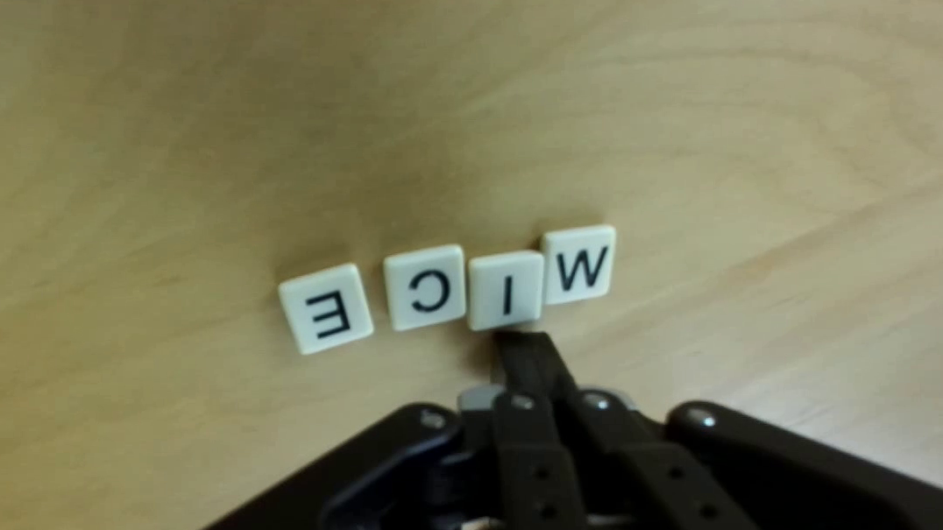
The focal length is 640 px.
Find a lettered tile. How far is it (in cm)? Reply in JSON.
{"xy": [322, 294], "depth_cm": 14.5}
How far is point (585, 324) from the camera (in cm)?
17.4
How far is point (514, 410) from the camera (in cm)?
12.6
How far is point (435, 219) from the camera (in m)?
0.147
